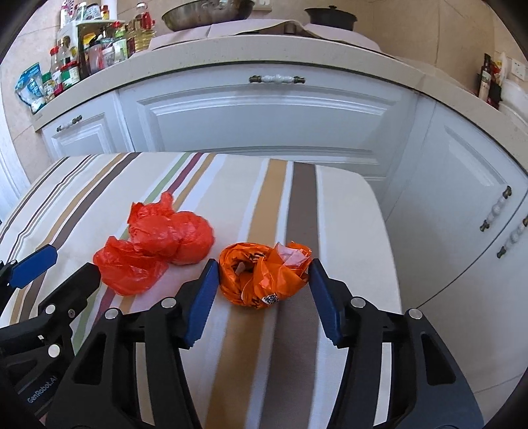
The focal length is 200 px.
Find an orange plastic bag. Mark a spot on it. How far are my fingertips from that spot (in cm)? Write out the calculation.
Where the fingertips would meet: pixel (266, 269), depth ≈ 12.9 cm
Orange plastic bag: pixel (259, 276), depth ≈ 10.7 cm
Ahead = object depth - fingertip depth = 10.7 - 12.9 = -2.2 cm
Right of the fingertips ≈ -0.4 cm
Down from the fingertips ≈ -0.2 cm
Distance = sqrt(ahead^2 + right^2 + down^2) = sqrt((-2.2)^2 + (-0.4)^2 + (-0.2)^2) = 2.2 cm
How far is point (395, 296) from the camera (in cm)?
13.0
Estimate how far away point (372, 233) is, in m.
0.18
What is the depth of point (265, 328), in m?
0.12
